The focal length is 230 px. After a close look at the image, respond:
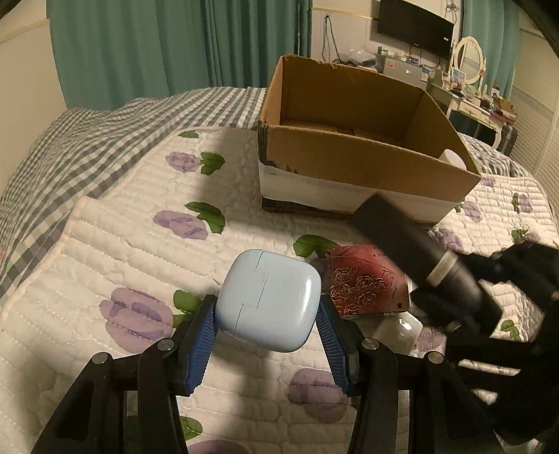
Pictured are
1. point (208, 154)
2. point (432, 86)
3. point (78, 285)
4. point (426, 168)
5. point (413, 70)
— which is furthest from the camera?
point (432, 86)

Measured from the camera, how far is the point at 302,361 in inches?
5.80

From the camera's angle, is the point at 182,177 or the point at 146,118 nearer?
the point at 182,177

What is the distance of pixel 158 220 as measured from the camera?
0.176 meters

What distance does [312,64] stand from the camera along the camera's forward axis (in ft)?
0.832

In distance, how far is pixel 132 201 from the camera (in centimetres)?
18.0

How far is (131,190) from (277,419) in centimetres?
23.1

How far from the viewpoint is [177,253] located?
15.6cm

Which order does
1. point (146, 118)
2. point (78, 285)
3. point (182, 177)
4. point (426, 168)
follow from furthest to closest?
1. point (146, 118)
2. point (182, 177)
3. point (426, 168)
4. point (78, 285)

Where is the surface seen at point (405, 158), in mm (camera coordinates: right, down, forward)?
(100, -55, 159)

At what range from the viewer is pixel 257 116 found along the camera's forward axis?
1.185ft

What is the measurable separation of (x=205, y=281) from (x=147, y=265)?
4.3 cm

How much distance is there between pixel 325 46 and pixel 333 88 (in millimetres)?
1875

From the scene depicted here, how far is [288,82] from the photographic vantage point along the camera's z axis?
0.277m

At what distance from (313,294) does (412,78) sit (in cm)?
196.6

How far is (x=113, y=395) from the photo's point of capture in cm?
4.6

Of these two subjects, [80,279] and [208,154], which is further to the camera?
[208,154]

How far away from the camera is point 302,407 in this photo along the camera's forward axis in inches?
4.76

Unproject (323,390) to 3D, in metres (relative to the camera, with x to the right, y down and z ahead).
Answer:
(0.033, 0.115, 0.133)

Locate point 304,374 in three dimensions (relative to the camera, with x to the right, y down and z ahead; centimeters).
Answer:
(1.9, 10.4, 14.1)

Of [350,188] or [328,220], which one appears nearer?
[350,188]

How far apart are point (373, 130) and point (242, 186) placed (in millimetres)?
238

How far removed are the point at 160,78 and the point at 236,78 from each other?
0.969 metres
